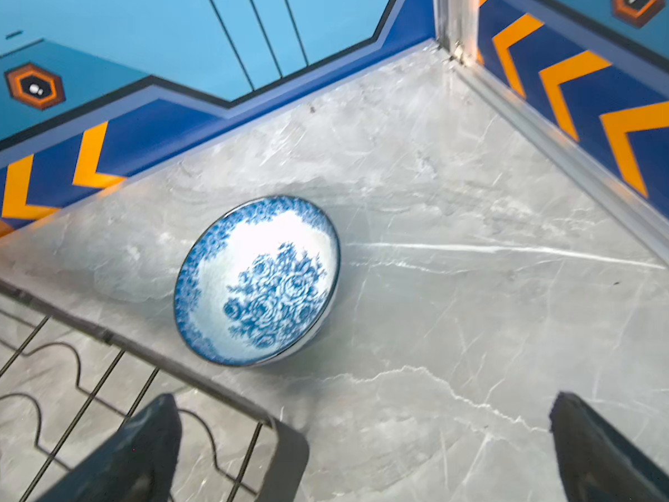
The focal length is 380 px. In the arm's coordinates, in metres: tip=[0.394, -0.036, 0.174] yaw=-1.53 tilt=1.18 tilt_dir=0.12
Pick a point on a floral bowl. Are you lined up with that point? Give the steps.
Floral bowl: pixel (259, 280)
Spot straight below the gripper: (420, 482)
Gap right in the picture ≈ -0.115 m
Gap up in the picture ≈ 0.128 m
Picture right, in the arm's axes = (cos(yaw), sin(yaw)) = (cos(-1.53), sin(-1.53)) = (0.041, -0.999)
Picture up, in the arm's axes = (-sin(yaw), cos(yaw)) = (0.999, 0.041)
Move = gap right × picture right + gap up × picture up = -0.115 × (0.041, -0.999) + 0.128 × (0.999, 0.041) = (0.123, 0.120) m
Goal = tip + move = (0.394, -0.036) + (0.123, 0.120) = (0.517, 0.084) m
Distance to move = √(0.123² + 0.120²) = 0.172 m
Lined up (within 0.02 m)? 0.172 ≥ 0.02, so no
